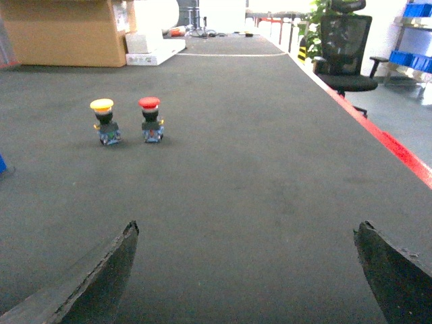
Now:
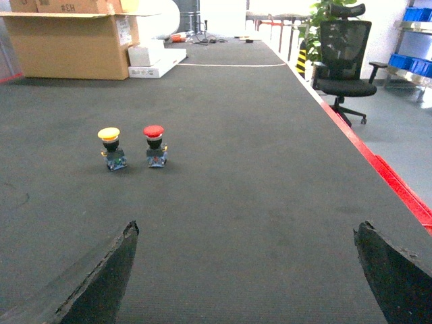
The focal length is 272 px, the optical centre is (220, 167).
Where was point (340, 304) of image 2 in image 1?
[352, 270]
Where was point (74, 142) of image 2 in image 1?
[67, 120]
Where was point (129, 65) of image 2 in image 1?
[126, 52]
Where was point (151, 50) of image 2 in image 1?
[149, 38]
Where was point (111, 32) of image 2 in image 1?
[108, 16]
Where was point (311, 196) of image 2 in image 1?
[316, 168]
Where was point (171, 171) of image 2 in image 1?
[167, 145]
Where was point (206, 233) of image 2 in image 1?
[204, 202]
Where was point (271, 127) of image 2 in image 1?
[273, 107]
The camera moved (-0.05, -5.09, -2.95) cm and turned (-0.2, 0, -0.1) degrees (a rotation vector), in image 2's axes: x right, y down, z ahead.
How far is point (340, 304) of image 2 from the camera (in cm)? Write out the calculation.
Match in image 1: (352, 270)
Lens distortion: small
Corrected for the turn = (352, 270) rotated by (0.2, 0, 0.1) degrees = (352, 269)
Shift in y = 269 − 304 = -35 px
Pixels from centre = 269 − 167 = 102 px
Depth = (focal length × move down − pixels from centre × move ahead) / shift = (272 × (-5.09) − 102 × (-2.95)) / (-35) = (-1384.48 − (-300.9)) / (-35) = -1083.58 / (-35) = 31.0 cm
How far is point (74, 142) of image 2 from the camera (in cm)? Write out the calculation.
Match in image 1: (67, 120)
Lens distortion: small
Corrected for the turn = (67, 120) rotated by (0.2, 0, 0.1) degrees = (67, 119)
Shift in y = 119 − 142 = -23 px
Pixels from centre = 119 − 167 = -48 px
Depth = (focal length × move down − pixels from centre × move ahead) / shift = (272 × (-5.09) − (-48) × (-2.95)) / (-23) = (-1384.48 − 141.6) / (-23) = -1526.08 / (-23) = 66.4 cm
